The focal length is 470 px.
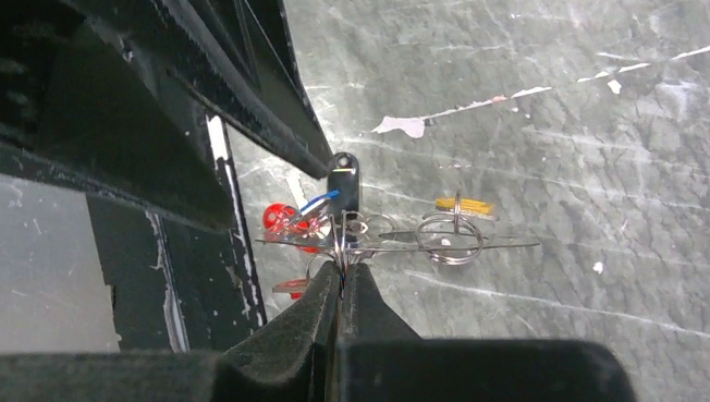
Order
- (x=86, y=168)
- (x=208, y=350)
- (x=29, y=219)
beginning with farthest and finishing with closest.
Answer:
(x=29, y=219) > (x=208, y=350) > (x=86, y=168)

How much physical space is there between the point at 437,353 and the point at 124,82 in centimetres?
13.9

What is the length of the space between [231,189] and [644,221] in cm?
27.2

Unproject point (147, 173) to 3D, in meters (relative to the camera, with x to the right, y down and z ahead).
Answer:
(-0.059, -0.008, 0.135)

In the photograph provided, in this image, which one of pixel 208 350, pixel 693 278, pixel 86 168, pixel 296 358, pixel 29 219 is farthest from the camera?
pixel 29 219

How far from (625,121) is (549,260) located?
0.319 feet

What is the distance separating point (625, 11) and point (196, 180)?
277 mm

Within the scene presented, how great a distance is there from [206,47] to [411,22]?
238 millimetres

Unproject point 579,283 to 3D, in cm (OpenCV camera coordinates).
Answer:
(14.2, 5.2, 29.3)

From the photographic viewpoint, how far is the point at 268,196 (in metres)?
0.333

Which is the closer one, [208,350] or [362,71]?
[362,71]

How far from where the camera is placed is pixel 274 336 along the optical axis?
0.087 metres

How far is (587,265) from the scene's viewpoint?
291 millimetres

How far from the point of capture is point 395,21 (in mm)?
314

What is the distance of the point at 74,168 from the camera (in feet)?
0.390

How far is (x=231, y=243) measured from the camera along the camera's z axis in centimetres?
33.8

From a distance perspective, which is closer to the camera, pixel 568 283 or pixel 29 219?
pixel 568 283

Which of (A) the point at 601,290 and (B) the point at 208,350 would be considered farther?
(B) the point at 208,350

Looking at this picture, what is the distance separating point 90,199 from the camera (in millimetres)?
355

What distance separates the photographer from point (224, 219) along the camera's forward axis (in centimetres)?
15.5

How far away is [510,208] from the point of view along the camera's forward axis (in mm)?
300

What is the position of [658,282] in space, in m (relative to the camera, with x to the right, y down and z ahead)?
(0.187, 0.050, 0.283)

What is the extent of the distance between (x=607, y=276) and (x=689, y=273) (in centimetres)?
4.8
